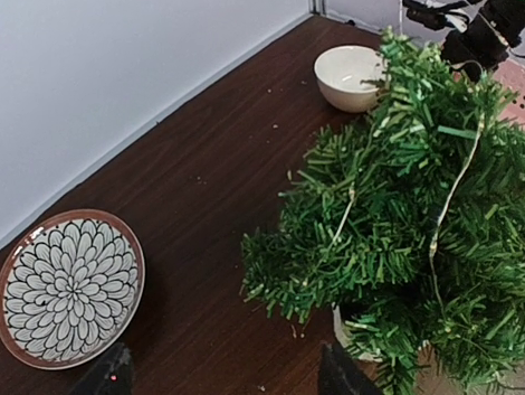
**I need the distance between the fingertips and the plate seen at 72,280. [metres] Roughly is fine. Answer in JSON.**
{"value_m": 0.39}

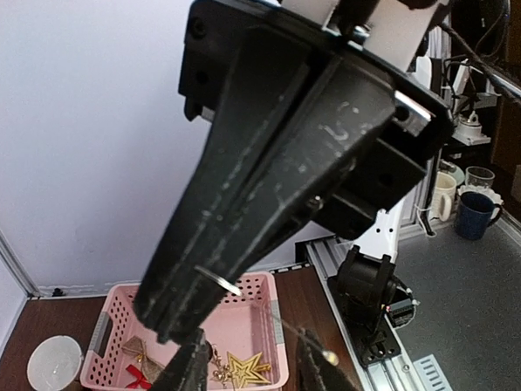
**I need the distance between the fingertips and the gold star. [metres] Roughly is fine. Answer in JSON.**
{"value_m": 0.37}

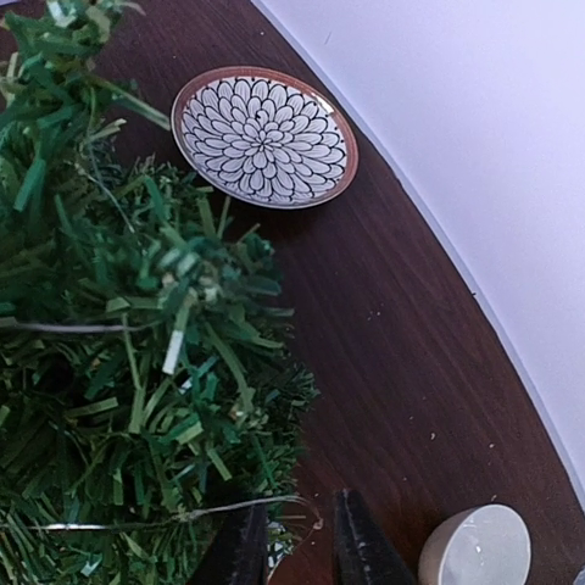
**I need the distance between the fingertips and the white bowl seen at 480,547. [metres] Roughly is fine. Answer in JSON.**
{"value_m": 0.35}

